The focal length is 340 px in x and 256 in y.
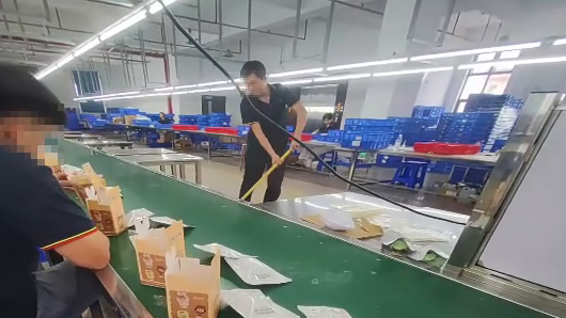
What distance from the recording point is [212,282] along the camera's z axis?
0.471 meters

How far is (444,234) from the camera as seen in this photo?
1108 millimetres

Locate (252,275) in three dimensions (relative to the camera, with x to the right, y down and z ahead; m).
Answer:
(-0.058, 0.305, 0.637)

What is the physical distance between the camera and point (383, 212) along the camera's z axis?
1.299 meters

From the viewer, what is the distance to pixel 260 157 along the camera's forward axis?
299.1 centimetres

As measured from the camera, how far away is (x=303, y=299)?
1.917 feet

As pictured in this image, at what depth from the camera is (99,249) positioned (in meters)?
0.659

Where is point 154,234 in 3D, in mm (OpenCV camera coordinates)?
(-249, 182, 617)

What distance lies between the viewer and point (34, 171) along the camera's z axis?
66.5 cm

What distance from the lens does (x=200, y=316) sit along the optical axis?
447 mm

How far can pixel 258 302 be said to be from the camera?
1.748ft
